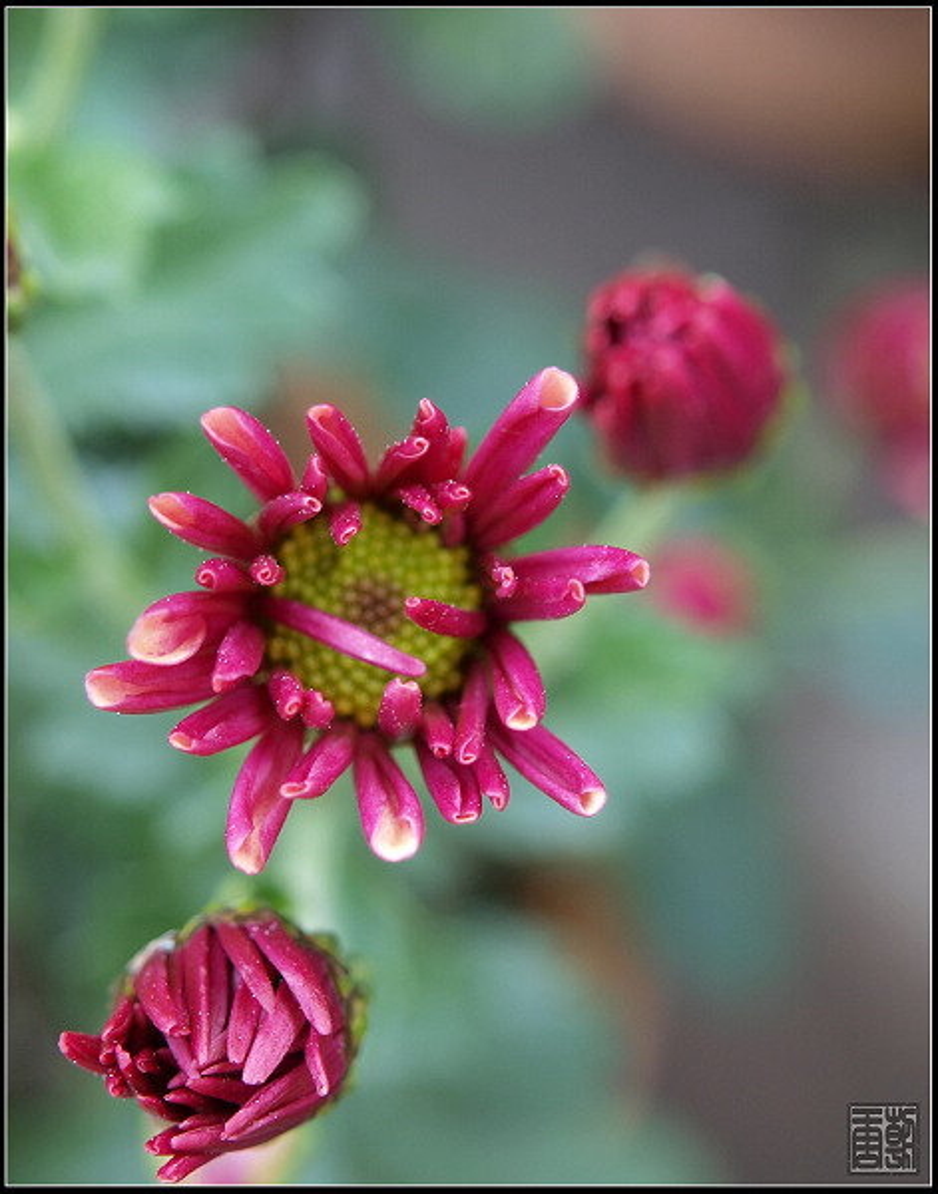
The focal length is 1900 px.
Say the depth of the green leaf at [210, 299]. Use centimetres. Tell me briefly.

Estimated at 18.3 cm.

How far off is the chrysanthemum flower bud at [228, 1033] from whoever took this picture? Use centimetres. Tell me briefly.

Close to 11.8 cm.

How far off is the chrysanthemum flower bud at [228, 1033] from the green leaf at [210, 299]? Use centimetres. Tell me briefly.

Straight line: 8.6 cm.

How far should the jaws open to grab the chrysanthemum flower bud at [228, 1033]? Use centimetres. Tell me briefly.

1.7 cm, roughly.

